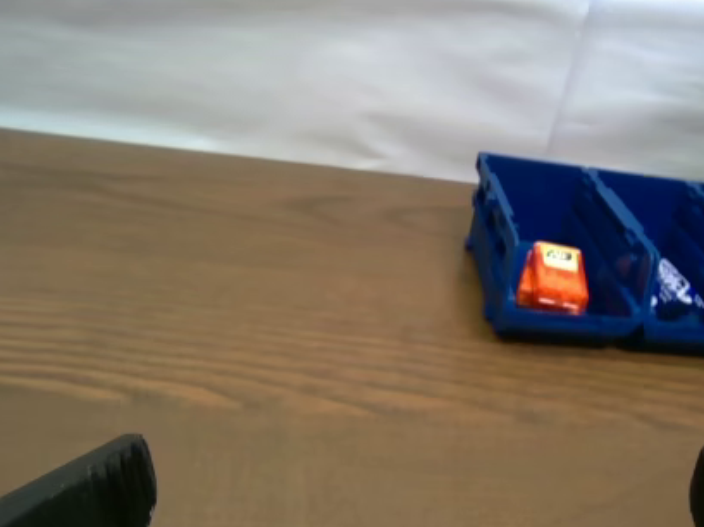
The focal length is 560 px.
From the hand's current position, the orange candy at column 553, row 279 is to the right.
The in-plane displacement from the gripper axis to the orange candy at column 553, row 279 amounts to 8 centimeters right and 11 centimeters down.
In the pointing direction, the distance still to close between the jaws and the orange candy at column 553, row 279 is 28 centimeters.
